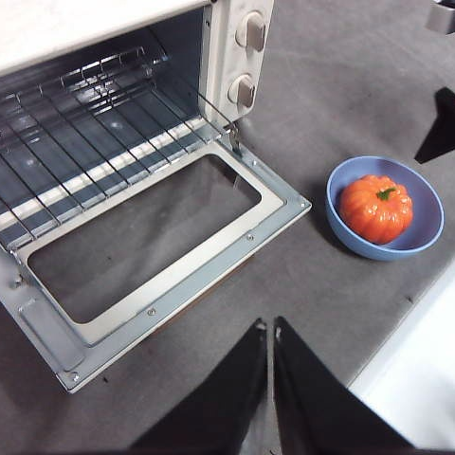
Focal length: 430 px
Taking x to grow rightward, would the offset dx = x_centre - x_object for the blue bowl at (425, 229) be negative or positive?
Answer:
negative
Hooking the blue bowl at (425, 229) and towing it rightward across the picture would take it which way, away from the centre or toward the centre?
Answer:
away from the centre
